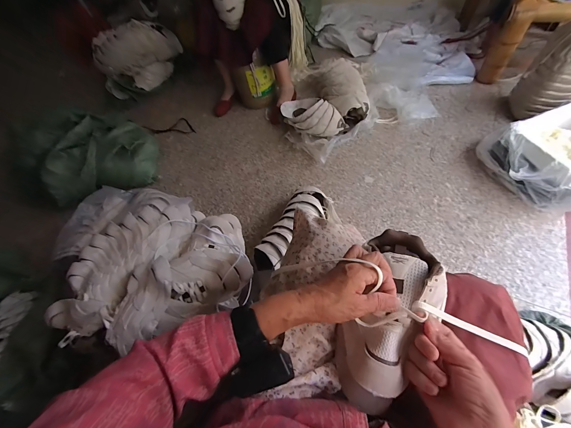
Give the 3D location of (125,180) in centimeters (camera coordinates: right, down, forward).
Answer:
(-62.9, -13.2, 101.3)

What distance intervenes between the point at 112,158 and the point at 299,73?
97.9 centimetres

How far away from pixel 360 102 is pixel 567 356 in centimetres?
96.7

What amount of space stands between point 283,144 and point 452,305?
940 millimetres

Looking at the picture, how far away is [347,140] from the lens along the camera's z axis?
1.12 metres

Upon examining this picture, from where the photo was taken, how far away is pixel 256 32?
1.04 meters

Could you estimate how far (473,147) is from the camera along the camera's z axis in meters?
1.02

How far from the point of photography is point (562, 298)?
2.352 feet

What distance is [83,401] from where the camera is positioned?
22.6 cm

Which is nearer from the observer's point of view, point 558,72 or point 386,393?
point 386,393

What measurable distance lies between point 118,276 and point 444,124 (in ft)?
4.35

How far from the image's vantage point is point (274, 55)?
44.81 inches

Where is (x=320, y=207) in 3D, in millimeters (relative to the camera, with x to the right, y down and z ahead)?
(117, -22, 860)

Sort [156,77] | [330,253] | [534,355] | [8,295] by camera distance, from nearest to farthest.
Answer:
1. [330,253]
2. [534,355]
3. [8,295]
4. [156,77]

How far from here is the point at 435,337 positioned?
0.30 m

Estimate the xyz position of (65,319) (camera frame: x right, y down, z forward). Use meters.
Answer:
(-0.532, 0.255, 0.624)

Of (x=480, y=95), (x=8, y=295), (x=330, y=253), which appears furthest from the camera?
(x=480, y=95)

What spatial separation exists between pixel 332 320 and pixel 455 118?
1210mm

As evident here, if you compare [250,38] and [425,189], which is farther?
[250,38]

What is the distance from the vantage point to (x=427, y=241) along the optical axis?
0.86 meters

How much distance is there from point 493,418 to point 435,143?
41.62 inches

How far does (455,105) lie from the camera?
3.845 ft

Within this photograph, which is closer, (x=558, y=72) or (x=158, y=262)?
(x=158, y=262)
